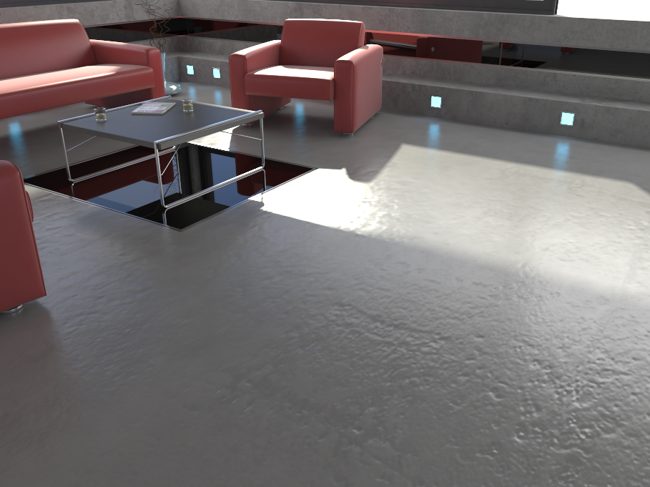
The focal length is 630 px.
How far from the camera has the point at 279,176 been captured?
460 centimetres

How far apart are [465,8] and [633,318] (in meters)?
4.32

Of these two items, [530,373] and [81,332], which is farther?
[81,332]

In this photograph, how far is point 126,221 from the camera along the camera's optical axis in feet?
12.6

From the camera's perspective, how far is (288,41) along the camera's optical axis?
6.17m

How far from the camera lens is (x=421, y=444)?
2.10 meters

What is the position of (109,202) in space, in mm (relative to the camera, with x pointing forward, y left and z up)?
(4139, 1392, 264)

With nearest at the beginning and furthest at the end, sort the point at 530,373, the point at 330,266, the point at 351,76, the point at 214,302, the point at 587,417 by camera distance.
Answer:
the point at 587,417 → the point at 530,373 → the point at 214,302 → the point at 330,266 → the point at 351,76

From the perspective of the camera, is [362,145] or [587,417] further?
[362,145]

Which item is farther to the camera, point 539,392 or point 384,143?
point 384,143

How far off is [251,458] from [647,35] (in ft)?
16.6

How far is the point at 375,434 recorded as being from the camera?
2.14 meters

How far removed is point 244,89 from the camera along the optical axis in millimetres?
5683

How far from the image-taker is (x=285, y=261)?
3.34m

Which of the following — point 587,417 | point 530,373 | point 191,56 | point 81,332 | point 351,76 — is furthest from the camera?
point 191,56

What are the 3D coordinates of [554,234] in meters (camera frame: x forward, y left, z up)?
(3.63, -1.33, 0.05)

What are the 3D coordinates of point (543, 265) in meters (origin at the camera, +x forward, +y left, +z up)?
(3.27, -1.14, -0.12)

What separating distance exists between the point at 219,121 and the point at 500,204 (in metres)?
1.97

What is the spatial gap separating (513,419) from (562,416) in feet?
0.58

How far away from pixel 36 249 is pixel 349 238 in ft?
5.28

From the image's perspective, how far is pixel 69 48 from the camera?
6038 millimetres

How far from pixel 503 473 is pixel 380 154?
3.42 m

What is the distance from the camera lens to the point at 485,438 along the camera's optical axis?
2114 mm
